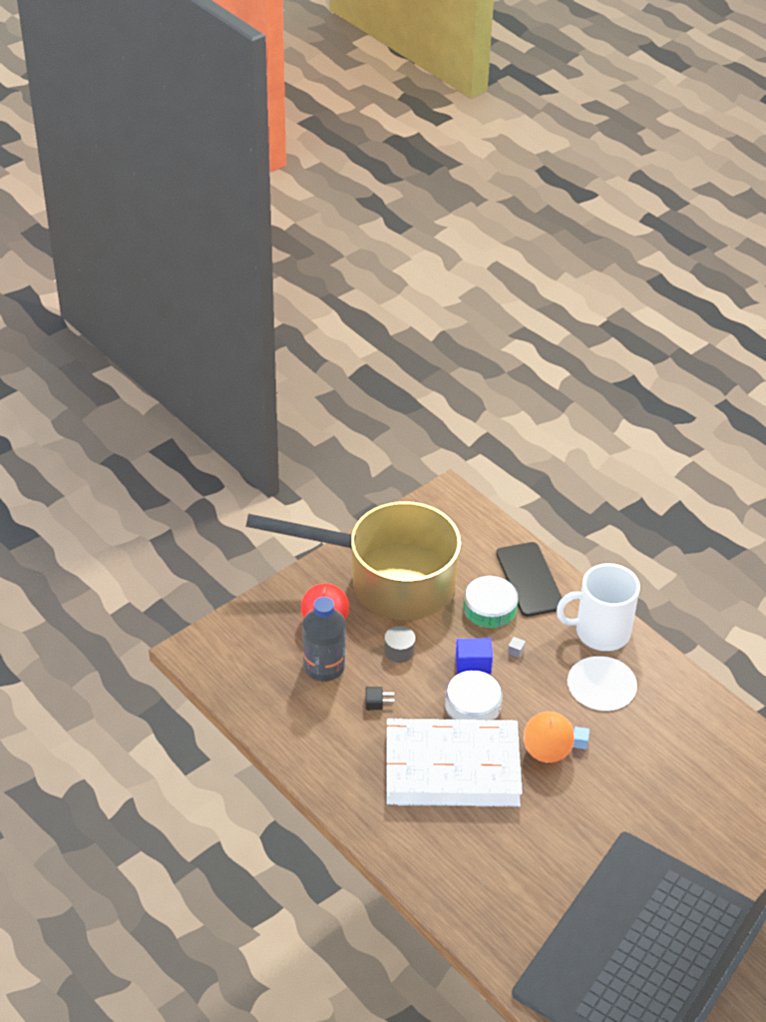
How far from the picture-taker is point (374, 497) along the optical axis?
397.9 centimetres

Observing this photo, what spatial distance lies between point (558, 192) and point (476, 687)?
2.458 metres

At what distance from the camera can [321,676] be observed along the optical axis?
106.16 inches

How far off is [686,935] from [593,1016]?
0.181m

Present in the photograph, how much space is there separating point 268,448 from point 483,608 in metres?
1.198

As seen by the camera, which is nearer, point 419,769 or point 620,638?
point 419,769

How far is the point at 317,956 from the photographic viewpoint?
3162mm

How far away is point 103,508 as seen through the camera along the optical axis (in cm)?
393.7

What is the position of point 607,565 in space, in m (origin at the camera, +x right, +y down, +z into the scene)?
(0.347, 0.084, 2.743)

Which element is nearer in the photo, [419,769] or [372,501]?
[419,769]

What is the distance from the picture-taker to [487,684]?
266.3 centimetres

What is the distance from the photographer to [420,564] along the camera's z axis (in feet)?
9.434

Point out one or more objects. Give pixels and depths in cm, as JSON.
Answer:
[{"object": "book", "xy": [453, 763], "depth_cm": 256.4}, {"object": "bottle", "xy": [324, 641], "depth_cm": 263.9}]

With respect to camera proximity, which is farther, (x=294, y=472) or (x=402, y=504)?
(x=294, y=472)

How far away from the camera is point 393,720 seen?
8.585 feet

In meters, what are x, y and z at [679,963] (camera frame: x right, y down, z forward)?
(0.394, 0.600, 2.363)

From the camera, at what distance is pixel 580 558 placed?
3.860 meters

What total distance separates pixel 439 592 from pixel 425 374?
5.141ft
